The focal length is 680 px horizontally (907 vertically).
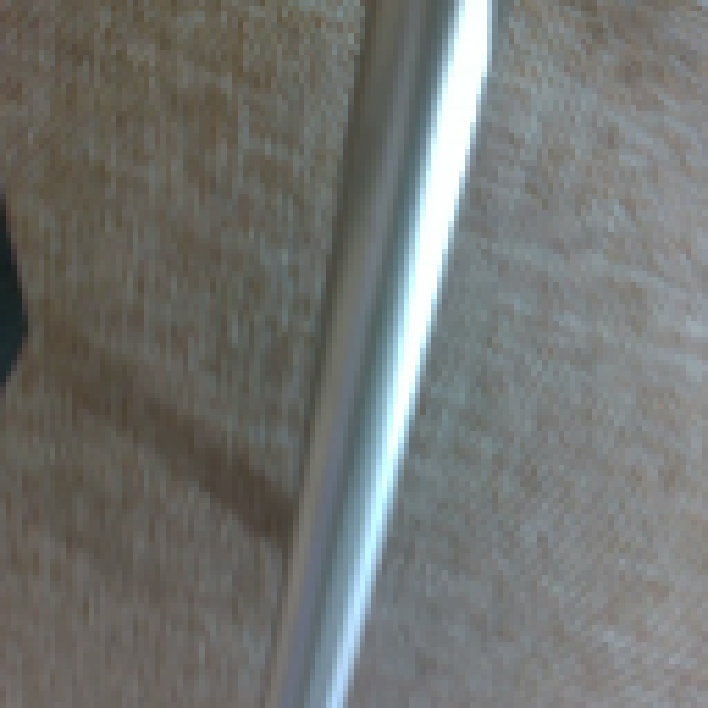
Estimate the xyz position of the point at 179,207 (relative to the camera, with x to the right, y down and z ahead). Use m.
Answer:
(-0.026, -0.016, 0.101)

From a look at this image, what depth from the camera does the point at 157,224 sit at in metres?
0.103

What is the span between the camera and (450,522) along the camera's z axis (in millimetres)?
122

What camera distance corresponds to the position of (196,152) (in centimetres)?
9.7

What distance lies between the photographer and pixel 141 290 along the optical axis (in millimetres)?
108

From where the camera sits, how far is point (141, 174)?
0.100 meters

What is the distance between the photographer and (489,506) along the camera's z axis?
0.392 feet

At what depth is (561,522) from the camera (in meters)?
0.119

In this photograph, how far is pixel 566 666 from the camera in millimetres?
133

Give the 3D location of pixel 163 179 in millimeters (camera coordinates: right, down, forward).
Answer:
(-28, -19, 100)

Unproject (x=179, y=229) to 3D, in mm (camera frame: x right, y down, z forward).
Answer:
(-26, -14, 103)

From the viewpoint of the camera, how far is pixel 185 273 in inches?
4.15

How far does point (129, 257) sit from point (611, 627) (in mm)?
98

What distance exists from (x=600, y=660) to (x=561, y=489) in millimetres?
33
